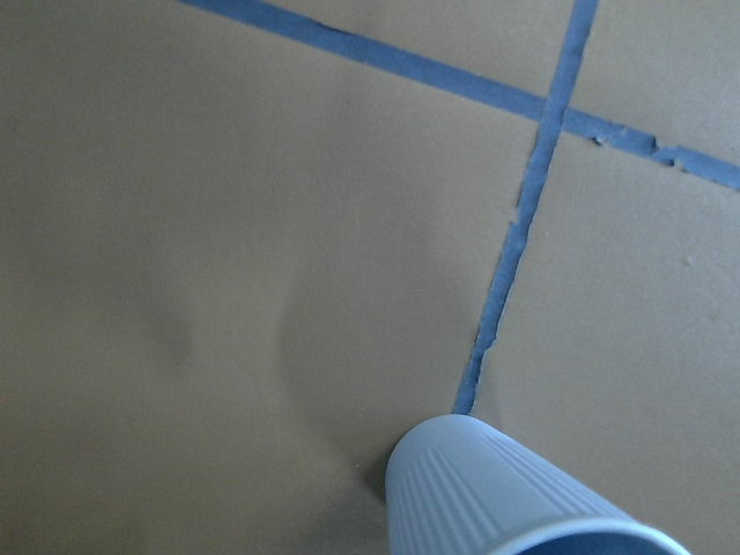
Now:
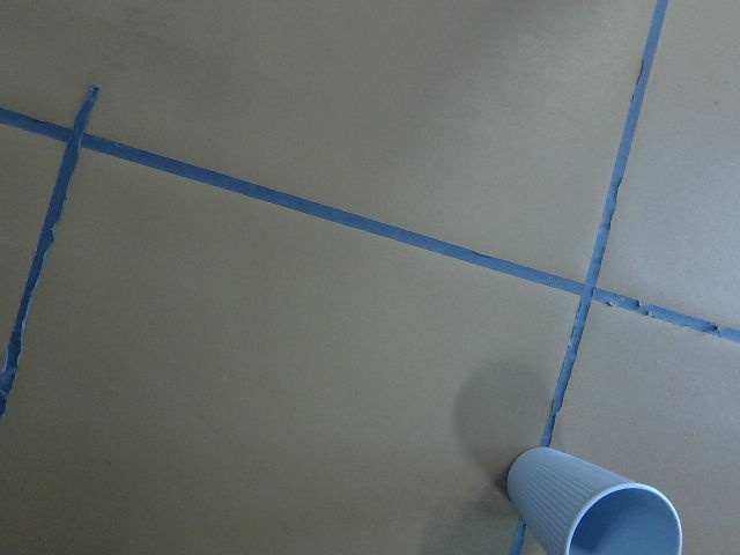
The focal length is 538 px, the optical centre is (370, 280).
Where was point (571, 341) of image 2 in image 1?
[517, 214]
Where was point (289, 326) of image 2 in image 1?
out of view
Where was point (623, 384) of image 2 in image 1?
[620, 299]
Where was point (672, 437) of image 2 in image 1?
[710, 400]
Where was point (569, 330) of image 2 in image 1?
[513, 191]
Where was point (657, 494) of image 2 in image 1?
[669, 542]
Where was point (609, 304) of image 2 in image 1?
[597, 142]
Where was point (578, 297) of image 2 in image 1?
[534, 125]
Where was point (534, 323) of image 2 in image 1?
[442, 174]
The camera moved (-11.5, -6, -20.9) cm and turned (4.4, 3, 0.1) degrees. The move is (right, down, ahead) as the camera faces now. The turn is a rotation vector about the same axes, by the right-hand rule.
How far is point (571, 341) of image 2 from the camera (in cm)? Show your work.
Match in image 1: (517, 214)
Lens distortion: small
Corrected for the turn = (517, 214) rotated by (-4.4, -3, -0.1) degrees = (486, 256)
Disparity in x = 486 - 571 = -85 px
Pixels from centre = 486 - 370 = 116 px
Depth = (focal length × move right - pixels from centre × move ahead) / disparity = (538 × (-11.5) - 116 × (-20.9)) / (-85) = (-6187 - (-2424.4)) / (-85) = -3762.6 / (-85) = 44.3 cm
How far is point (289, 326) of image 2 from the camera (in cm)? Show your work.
Match in image 1: out of view, so can't triangulate
Estimated depth ≈ 39.8 cm
